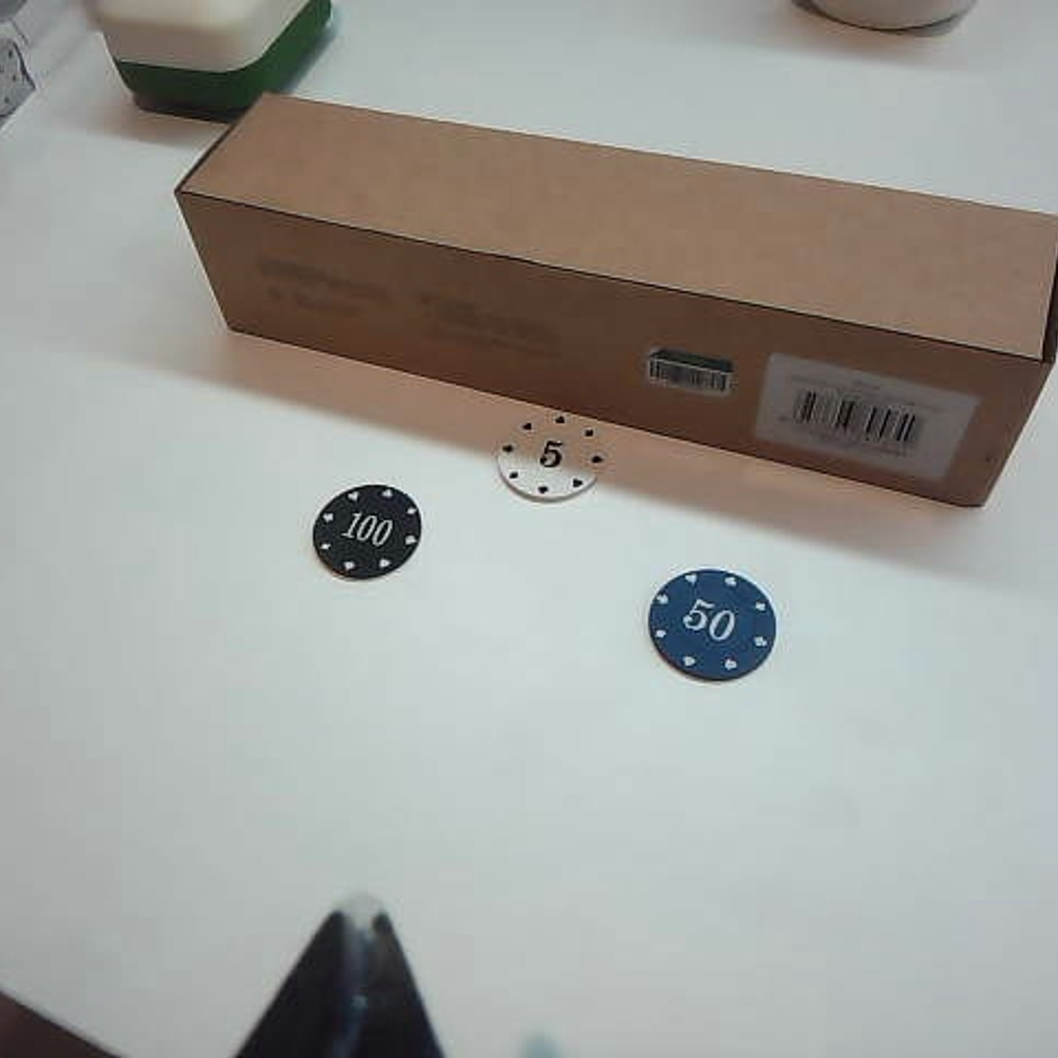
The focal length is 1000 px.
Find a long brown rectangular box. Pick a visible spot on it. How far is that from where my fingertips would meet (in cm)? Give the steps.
Where the fingertips would meet: at (357, 916), depth ≈ 9.6 cm
Long brown rectangular box: at (616, 278), depth ≈ 31.3 cm
Forward = object depth - fingertip depth = 31.3 - 9.6 = 21.7 cm
Right of the fingertips ≈ 6.0 cm
Down from the fingertips ≈ -11.4 cm
Total distance = sqrt(forward^2 + right^2 + down^2) = sqrt(21.7^2 + 6.0^2 + (-11.4)^2) = 25.2 cm
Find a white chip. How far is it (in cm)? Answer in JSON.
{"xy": [554, 459], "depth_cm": 35.6}
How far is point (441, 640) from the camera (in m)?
0.322
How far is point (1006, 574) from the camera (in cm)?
31.2
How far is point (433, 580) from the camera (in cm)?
33.5
